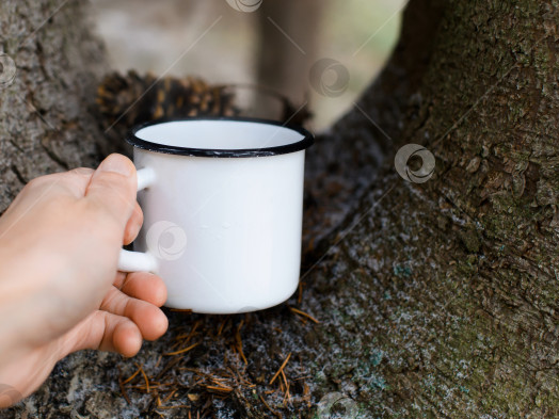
Quick one: depth of the black rim of mug at column 221, row 152? Use m. Answer: The black rim of mug at column 221, row 152 lies at roughly 0.378 meters from the camera.
Which of the spot at column 197, row 366 and the spot at column 531, row 106 is at the front, depth-wise? Answer: Looking at the spot at column 197, row 366 and the spot at column 531, row 106, the camera sits closer to the spot at column 531, row 106.
The black rim of mug at column 221, row 152 is how far from the white enamel mug at column 219, row 211? Use m. Answer: Measured point to point, the white enamel mug at column 219, row 211 and the black rim of mug at column 221, row 152 are 0.028 meters apart.
Compare the white enamel mug at column 219, row 211 with the spot at column 34, row 76: which one is closer to the camera? Answer: Of the white enamel mug at column 219, row 211 and the spot at column 34, row 76, the camera is closer to the white enamel mug at column 219, row 211.
Using depth, how far is the spot at column 51, row 189 from the spot at column 34, row 76? Use m. Answer: The 3D distance between the spot at column 51, row 189 and the spot at column 34, row 76 comes to 0.128 meters.
Depth to the spot at column 51, row 189, please. Use m. Answer: Measured from the camera, the spot at column 51, row 189 is 0.375 meters away.
